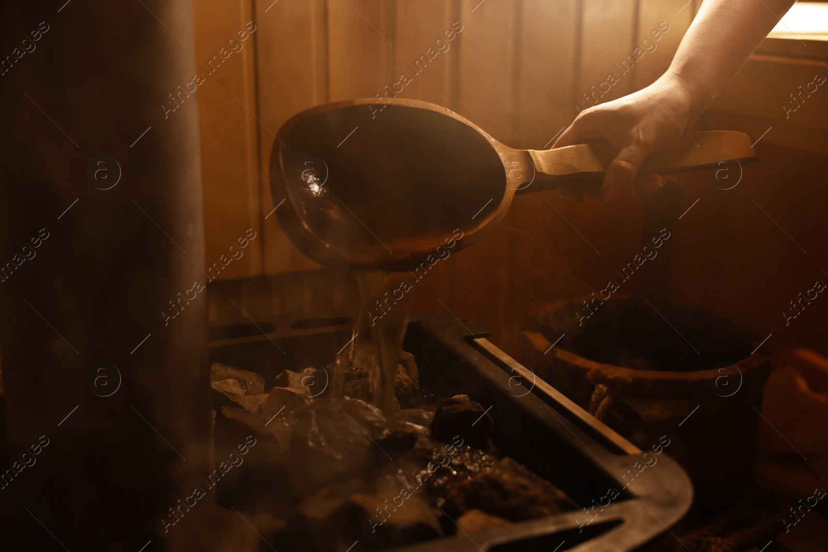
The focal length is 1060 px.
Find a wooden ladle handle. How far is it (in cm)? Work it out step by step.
Pixel: (662, 162)
Edge pixels: (517, 192), (751, 146)
Size in pixels = sqrt((751 - 517)**2 + (192 - 146)**2) = 238 px
Actual size ~ 19.5 cm
Distance from the camera = focal length * actual size / size in pixels = 1060 * 19.5 / 238 = 86.8 cm
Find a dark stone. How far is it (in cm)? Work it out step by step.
Pixel: (509, 492)
Edge pixels: (451, 489), (575, 504)
Size in pixels = sqrt((575 - 451)**2 + (504 - 489)**2) = 125 px
Actual size ~ 8.6 cm
Distance from the camera = focal length * actual size / size in pixels = 1060 * 8.6 / 125 = 72.9 cm
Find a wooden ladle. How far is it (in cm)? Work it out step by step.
Pixel: (429, 178)
Edge pixels: (273, 191), (753, 151)
Size in pixels = sqrt((753 - 273)**2 + (191 - 151)**2) = 482 px
Actual size ~ 37.0 cm
Distance from the camera = focal length * actual size / size in pixels = 1060 * 37.0 / 482 = 81.4 cm
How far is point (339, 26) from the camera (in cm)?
110.0
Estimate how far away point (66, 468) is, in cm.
67.6
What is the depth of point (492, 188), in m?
0.823
